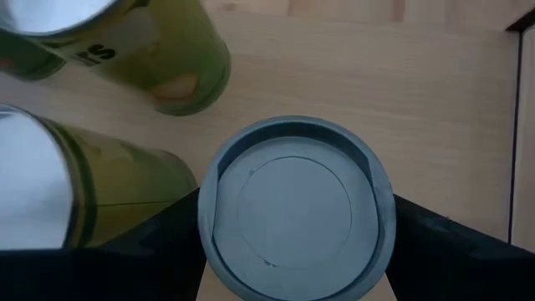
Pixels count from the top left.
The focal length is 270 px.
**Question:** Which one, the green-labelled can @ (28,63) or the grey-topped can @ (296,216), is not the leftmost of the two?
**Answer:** the grey-topped can

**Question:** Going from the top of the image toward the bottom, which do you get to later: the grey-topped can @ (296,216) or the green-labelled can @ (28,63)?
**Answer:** the grey-topped can

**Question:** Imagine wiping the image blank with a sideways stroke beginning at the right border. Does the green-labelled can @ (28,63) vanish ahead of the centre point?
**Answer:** no

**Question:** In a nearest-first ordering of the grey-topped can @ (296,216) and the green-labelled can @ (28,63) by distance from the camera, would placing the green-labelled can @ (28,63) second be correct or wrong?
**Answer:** correct

